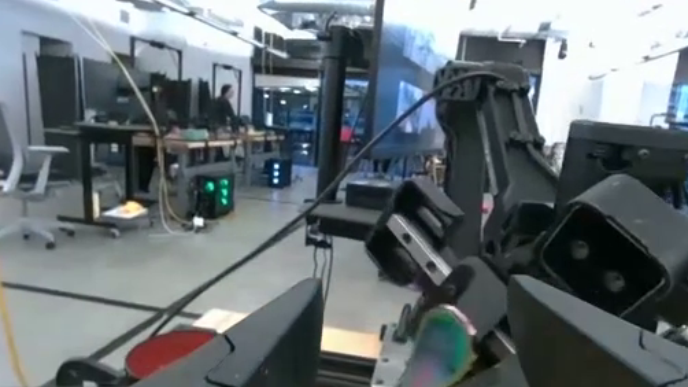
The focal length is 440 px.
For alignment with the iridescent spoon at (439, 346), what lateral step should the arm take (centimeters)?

I'd say 1.6 centimeters right.

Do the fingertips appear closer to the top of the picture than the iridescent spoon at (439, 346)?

Yes.

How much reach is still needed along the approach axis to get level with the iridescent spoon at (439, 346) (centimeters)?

4.9 centimeters from the fingertips.

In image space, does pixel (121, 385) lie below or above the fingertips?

Pixel (121, 385) appears below the fingertips in the picture.

